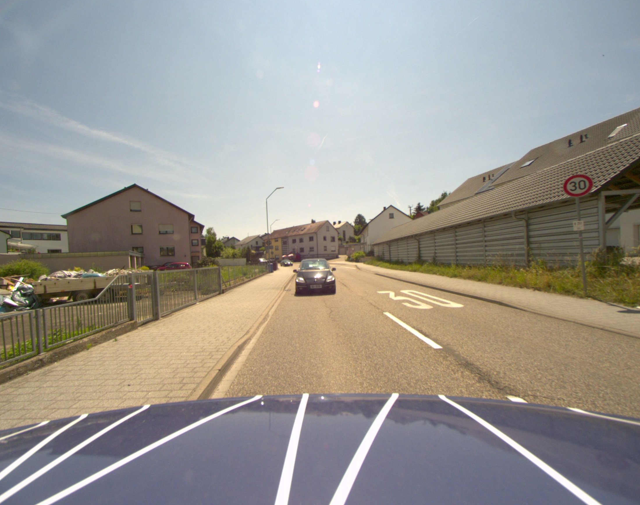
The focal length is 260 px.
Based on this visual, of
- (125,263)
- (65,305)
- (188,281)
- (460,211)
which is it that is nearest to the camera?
(188,281)

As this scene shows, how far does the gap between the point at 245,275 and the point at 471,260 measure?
17828 mm

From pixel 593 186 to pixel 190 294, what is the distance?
1347 centimetres

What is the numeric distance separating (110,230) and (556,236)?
39.4 meters

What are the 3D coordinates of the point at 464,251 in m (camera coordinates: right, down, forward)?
(8.31, -0.04, 15.88)

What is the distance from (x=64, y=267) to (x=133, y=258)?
5.45 metres

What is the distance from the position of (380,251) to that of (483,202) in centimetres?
1923

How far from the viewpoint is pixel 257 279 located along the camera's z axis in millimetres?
20683

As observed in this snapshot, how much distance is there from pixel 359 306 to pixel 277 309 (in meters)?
2.81

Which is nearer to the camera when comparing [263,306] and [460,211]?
[263,306]

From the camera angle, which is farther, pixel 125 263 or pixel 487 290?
pixel 125 263

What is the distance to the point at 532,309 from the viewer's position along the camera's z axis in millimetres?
6969

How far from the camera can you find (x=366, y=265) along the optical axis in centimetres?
3295

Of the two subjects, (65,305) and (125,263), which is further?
(125,263)

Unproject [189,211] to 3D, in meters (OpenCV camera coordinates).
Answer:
(-17.37, -5.31, 34.20)

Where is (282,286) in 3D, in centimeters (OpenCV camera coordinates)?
(-228, 203, 1540)

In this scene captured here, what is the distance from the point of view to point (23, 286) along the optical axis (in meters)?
10.4

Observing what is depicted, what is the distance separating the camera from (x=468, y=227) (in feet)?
50.6

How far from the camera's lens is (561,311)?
672 cm

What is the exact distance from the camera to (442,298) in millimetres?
9436

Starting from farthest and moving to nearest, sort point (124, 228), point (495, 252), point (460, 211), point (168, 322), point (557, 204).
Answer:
point (124, 228), point (460, 211), point (495, 252), point (557, 204), point (168, 322)

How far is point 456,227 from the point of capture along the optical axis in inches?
651

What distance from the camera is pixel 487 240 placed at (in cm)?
1388
